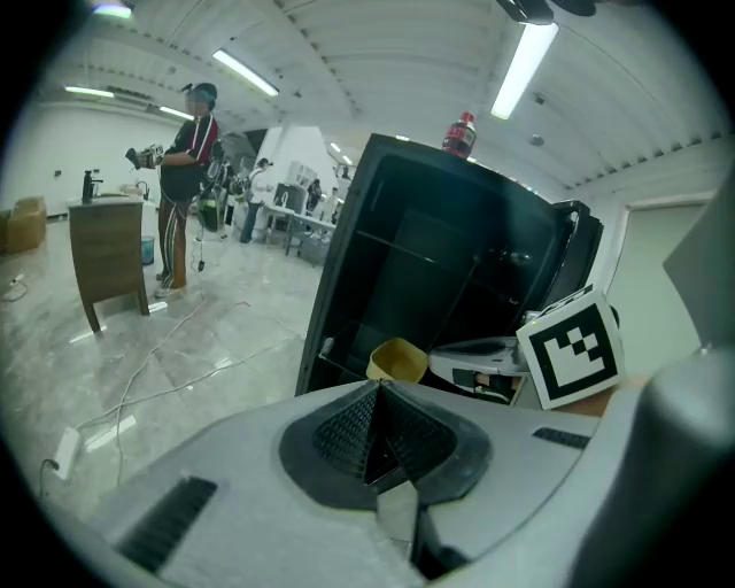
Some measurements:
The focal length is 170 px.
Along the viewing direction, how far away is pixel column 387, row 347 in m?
around 0.43 metres
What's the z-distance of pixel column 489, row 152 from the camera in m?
around 1.88 metres
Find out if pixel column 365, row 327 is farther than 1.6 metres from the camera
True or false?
false
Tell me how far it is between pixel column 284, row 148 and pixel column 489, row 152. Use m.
around 3.83 metres
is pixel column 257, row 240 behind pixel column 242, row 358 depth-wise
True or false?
true
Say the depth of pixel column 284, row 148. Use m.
around 2.78 metres
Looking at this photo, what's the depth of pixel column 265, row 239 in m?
around 3.07 metres
